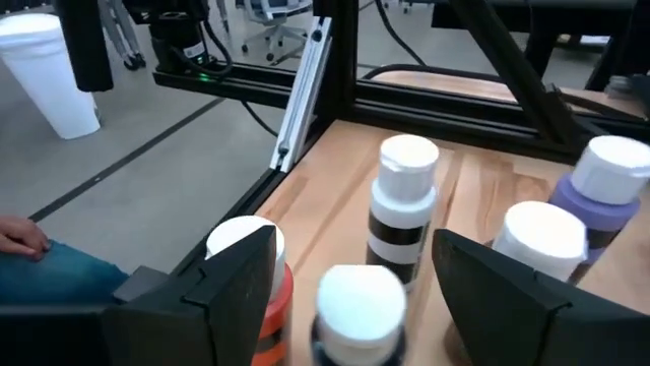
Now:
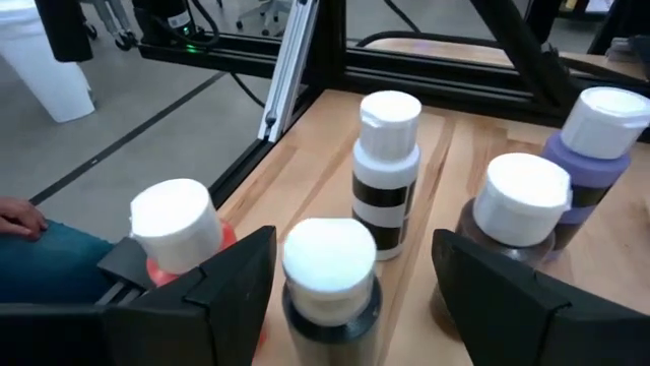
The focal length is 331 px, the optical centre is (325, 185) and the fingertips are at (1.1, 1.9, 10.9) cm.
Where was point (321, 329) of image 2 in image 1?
out of view
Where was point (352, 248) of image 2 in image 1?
[384, 295]
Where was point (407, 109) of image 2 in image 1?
[426, 154]
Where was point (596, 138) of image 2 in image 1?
[606, 186]
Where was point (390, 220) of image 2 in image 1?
[405, 257]
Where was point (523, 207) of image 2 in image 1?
[542, 257]
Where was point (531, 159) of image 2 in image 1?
[547, 208]
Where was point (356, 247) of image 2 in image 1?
[388, 294]
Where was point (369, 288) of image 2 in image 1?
[397, 337]
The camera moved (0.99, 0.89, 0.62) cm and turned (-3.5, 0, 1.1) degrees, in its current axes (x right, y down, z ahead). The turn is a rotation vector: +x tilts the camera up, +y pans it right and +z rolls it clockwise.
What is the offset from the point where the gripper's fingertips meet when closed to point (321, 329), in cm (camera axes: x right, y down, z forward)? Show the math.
In image 1: out of view, so can't triangulate
Depth ≈ 9.8 cm
Right of the camera = (x - centre x) · depth / focal length = (321 - 325) · 9.8 / 331 = -0.1 cm
Down from the camera = (y - centre y) · depth / focal length = (329 - 185) · 9.8 / 331 = 4.3 cm
From the fingertips = (right, down, depth) - fingertips = (-0.1, 4.3, 9.8) - (1.1, 1.9, 10.9) = (-1.2, 2.4, -1.1) cm
Between the fingers? no
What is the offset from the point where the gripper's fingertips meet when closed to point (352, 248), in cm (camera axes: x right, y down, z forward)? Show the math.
In image 1: (384, 295)
Lens distortion: small
Without the rotation = (384, 295) rotated by (3.5, 0, -1.1) degrees = (385, 272)
Disparity in x = 385 - 352 = 33 px
Pixels from centre = 385 - 325 = 60 px
Depth = (focal length · move right - pixels from centre · move ahead) / disparity = (331 · 0.99 - 60 · 0.62) / 33 = (327.69 - 37.2) / 33 = 290.49 / 33 = 8.8 cm
Right of the camera = (x - centre x) · depth / focal length = (352 - 325) · 8.8 / 331 = 0.7 cm
Down from the camera = (y - centre y) · depth / focal length = (248 - 185) · 8.8 / 331 = 1.7 cm
From the fingertips = (right, down, depth) - fingertips = (0.7, 1.7, 8.8) - (1.1, 1.9, 10.9) = (-0.4, -0.2, -2.1) cm
Between the fingers? yes
